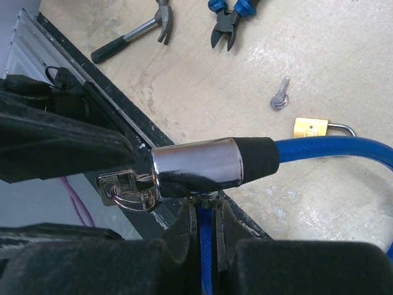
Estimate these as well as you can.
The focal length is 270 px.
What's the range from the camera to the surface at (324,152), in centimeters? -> 13.8 centimeters
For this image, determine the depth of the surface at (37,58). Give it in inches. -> 21.6 inches
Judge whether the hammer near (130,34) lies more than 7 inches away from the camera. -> yes
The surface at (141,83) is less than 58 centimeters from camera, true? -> yes
